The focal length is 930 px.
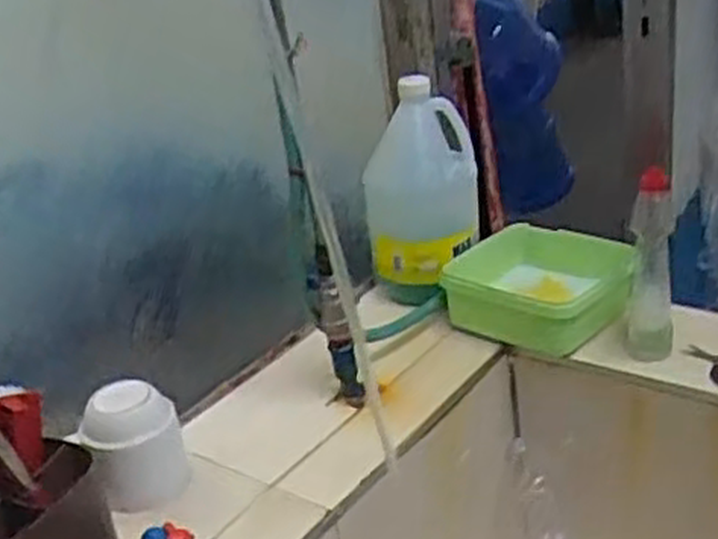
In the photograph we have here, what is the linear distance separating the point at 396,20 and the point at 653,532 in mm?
731

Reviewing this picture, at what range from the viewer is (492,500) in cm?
129.8

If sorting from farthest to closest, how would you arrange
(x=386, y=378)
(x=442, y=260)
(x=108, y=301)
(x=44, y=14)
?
(x=442, y=260)
(x=386, y=378)
(x=108, y=301)
(x=44, y=14)

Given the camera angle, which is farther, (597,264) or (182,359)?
(597,264)

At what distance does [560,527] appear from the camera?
118.3cm

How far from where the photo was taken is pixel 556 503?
46.51 inches

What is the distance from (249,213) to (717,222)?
1966 millimetres

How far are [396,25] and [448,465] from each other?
59.3cm

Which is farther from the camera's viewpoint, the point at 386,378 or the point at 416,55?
the point at 416,55

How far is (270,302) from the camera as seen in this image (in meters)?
1.14

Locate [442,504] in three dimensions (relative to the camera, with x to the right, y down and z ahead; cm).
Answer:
(11.6, 32.8, 128.1)

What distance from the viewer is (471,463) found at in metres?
1.26

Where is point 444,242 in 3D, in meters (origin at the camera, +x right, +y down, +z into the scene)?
(0.118, -0.038, 1.285)

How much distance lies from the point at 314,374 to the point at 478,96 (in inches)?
25.46

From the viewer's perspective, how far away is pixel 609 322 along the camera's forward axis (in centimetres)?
119.3

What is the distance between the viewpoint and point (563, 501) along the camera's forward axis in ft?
3.86

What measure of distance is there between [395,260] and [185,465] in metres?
0.46

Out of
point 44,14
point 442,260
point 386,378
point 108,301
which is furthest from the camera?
point 442,260

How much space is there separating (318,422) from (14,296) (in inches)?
14.18

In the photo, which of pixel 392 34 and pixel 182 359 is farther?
pixel 392 34

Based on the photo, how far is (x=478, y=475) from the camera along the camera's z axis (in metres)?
1.27

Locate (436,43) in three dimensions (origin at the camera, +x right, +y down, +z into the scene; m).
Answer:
(0.114, -0.332, 1.382)

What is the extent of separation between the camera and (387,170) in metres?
1.27
